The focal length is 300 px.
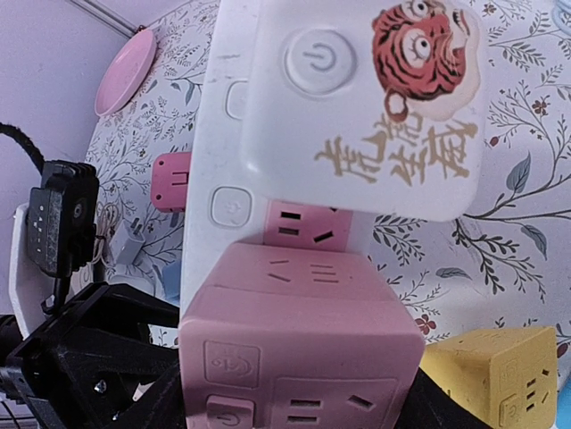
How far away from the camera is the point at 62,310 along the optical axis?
0.429ft

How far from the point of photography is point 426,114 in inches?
2.43

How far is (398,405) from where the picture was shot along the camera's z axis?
0.218ft

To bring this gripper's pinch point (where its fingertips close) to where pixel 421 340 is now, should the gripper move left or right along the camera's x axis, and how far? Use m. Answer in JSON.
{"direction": "right", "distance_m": 0.030}

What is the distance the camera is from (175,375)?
0.08 metres

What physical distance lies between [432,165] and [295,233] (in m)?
0.06

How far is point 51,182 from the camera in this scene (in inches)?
4.22

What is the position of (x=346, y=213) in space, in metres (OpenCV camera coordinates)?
(0.022, 0.000, 0.110)

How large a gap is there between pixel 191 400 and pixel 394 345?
2.07 inches

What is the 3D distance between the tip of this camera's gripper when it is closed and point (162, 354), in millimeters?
63

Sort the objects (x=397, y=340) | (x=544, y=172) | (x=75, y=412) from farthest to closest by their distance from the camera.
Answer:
1. (x=544, y=172)
2. (x=75, y=412)
3. (x=397, y=340)

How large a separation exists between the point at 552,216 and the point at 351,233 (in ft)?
0.52

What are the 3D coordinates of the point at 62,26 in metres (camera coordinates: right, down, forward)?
(-0.526, -0.435, 0.481)

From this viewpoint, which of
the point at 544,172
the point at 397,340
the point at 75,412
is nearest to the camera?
the point at 397,340

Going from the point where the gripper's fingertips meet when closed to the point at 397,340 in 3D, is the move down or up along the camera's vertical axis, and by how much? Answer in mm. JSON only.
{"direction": "up", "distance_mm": 23}

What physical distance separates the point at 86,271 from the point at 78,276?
42mm

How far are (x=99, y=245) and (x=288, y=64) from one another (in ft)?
1.46

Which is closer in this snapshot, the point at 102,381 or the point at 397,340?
the point at 397,340

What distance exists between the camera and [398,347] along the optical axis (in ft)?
0.20

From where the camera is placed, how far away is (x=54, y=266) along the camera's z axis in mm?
111

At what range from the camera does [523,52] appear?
0.573 feet

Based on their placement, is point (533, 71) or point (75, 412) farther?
point (533, 71)

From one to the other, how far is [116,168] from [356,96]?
49.1cm

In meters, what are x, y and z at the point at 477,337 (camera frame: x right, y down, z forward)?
(0.104, 0.068, 0.134)

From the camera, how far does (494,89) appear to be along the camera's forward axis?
18.5cm

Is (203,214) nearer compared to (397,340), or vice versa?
(397,340)

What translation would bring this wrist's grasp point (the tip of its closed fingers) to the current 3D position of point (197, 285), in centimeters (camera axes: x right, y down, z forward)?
(-3.9, -2.2, 2.8)
